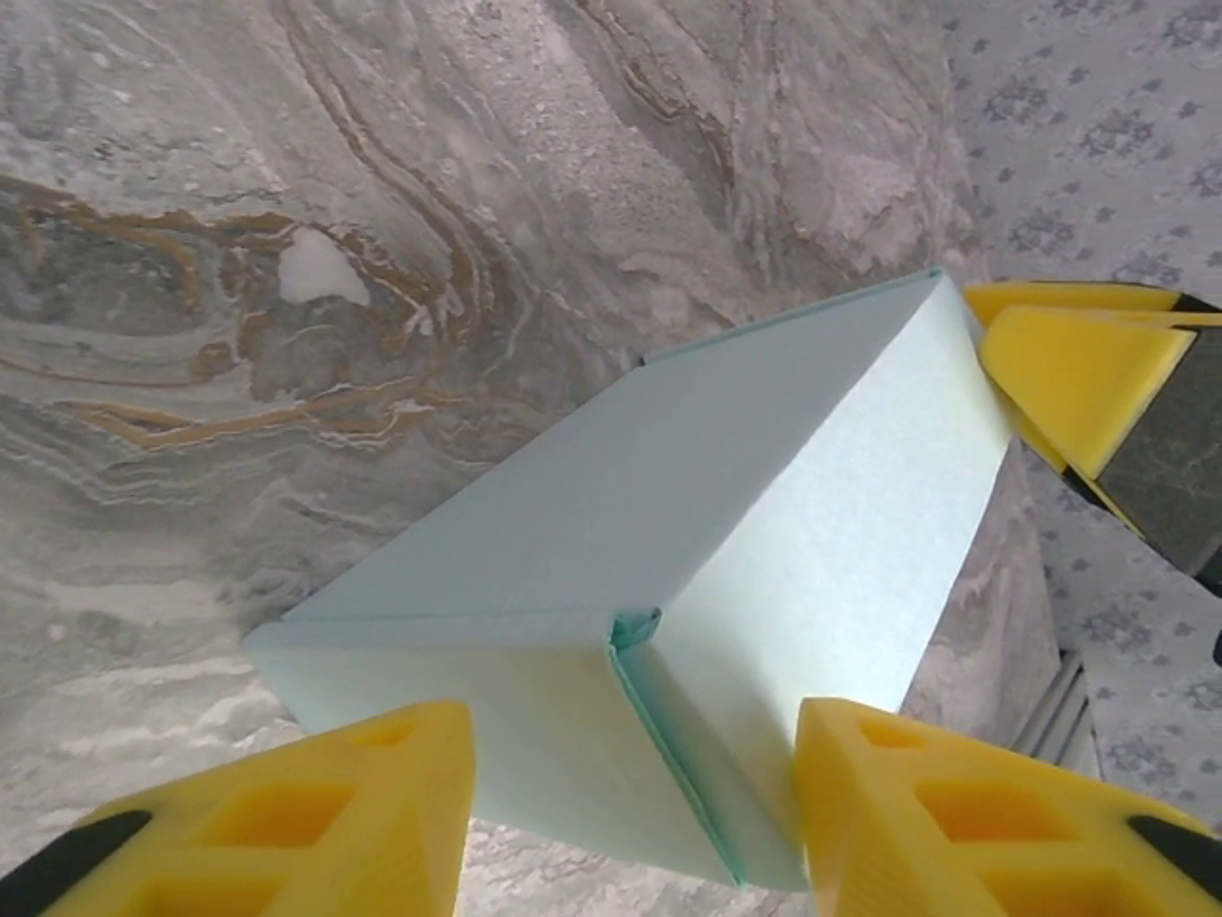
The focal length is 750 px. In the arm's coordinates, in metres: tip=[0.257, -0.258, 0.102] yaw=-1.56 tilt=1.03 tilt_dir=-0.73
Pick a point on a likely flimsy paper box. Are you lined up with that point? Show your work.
Likely flimsy paper box: pixel (732, 543)
Spot straight below the gripper: (630, 741)
Offset right in the picture ≈ 0.009 m
Offset up in the picture ≈ 0.025 m
Picture right, in the arm's axes = (cos(yaw), sin(yaw)) = (cos(-1.56), sin(-1.56)) = (0.011, -1.000)
Picture up, in the arm's axes = (-sin(yaw), cos(yaw)) = (1.000, 0.011)
Move = offset right · picture right + offset up · picture up = 0.009 · (0.011, -1.000) + 0.025 · (1.000, 0.011) = (0.025, -0.009) m
New position = tip + move = (0.257, -0.258) + (0.025, -0.009) = (0.282, -0.267) m
Length of the move = √(0.025² + (-0.009)²) = 0.027 m
Lined up (within 0.02 m)? 0.027 ≥ 0.02, so no
